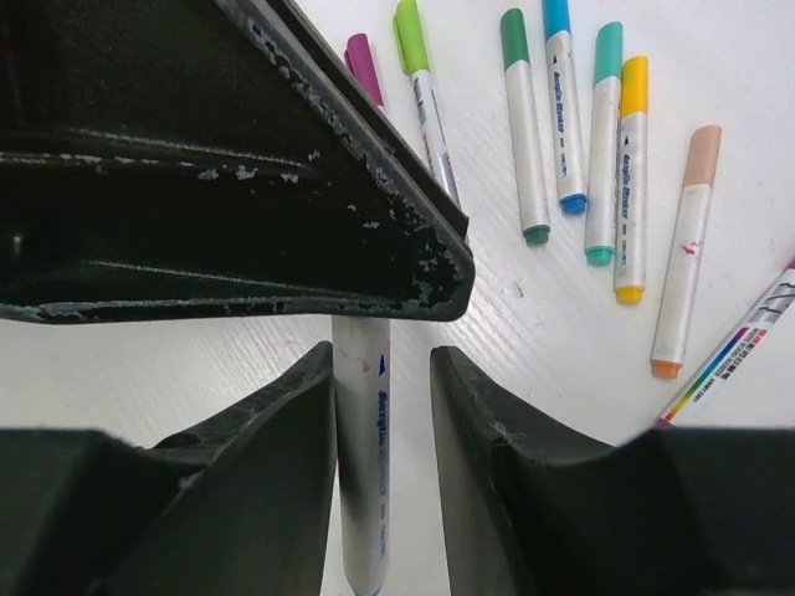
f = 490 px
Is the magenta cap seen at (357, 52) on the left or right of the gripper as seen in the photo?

left

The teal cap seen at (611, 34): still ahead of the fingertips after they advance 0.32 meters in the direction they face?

no

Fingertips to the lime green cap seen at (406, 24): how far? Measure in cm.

around 18.9 centimeters

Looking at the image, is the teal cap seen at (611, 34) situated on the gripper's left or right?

right

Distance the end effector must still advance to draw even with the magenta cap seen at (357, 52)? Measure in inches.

around 6.9 inches

